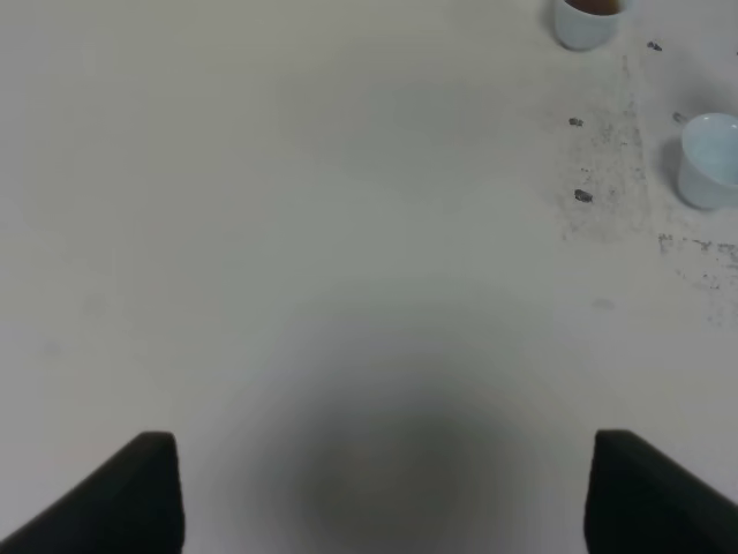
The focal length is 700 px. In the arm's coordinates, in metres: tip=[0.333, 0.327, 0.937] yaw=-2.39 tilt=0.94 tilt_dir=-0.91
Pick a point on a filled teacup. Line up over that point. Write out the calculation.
Filled teacup: pixel (585, 28)
Spot straight below the gripper: below the image
Offset right in the image ≈ 0.160 m
Offset up in the image ≈ 0.338 m
Image right, in the arm's axes = (cos(yaw), sin(yaw)) = (cos(-2.39), sin(-2.39)) = (-0.731, -0.683)
Image up, in the arm's axes = (-sin(yaw), cos(yaw)) = (0.683, -0.731)
Move = offset right · image right + offset up · image up = 0.160 · (-0.731, -0.683) + 0.338 · (0.683, -0.731) = (0.114, -0.356) m
Goal = tip + move = (0.333, 0.327) + (0.114, -0.356) = (0.447, -0.029) m
Length of the move = √(0.114² + (-0.356)²) = 0.374 m
Lined up already (within 0.02 m)? 0.374 ≥ 0.02, so no
